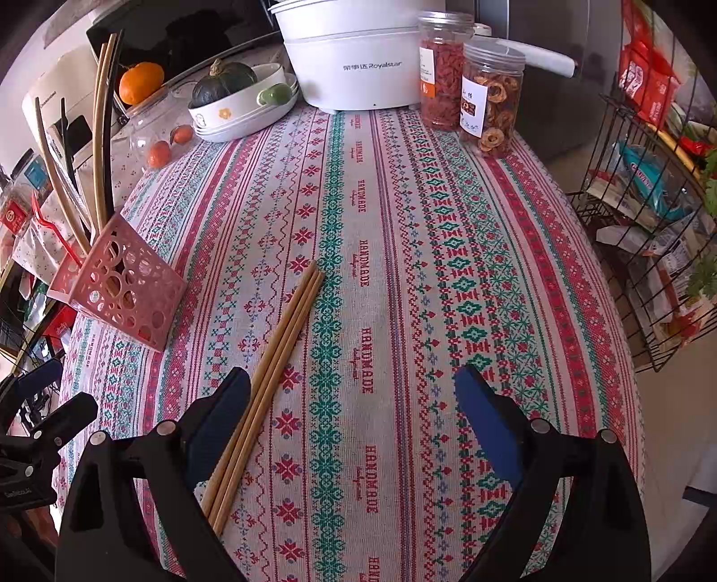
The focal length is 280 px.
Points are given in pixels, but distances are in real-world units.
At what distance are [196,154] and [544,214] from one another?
451mm

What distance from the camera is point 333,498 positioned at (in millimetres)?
124

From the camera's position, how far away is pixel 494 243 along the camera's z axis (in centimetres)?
18.5

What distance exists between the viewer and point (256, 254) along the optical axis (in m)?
0.215

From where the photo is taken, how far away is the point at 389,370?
0.514 ft

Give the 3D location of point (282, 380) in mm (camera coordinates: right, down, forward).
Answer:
(-44, 53, 162)

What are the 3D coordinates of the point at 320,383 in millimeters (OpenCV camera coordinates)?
(-20, 53, 159)

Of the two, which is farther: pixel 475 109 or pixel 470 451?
pixel 475 109

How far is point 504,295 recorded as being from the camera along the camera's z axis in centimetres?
16.5

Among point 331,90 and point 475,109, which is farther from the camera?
point 331,90

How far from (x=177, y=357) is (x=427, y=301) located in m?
0.192

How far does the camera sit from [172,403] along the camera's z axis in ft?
0.534

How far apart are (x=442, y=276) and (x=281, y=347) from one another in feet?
0.382

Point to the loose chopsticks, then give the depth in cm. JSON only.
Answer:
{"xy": [274, 363], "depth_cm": 16.4}

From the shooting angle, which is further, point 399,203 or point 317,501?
point 399,203

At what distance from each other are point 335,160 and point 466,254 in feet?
0.538

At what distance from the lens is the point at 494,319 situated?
15.9 cm

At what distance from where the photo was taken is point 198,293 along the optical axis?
20.7 centimetres
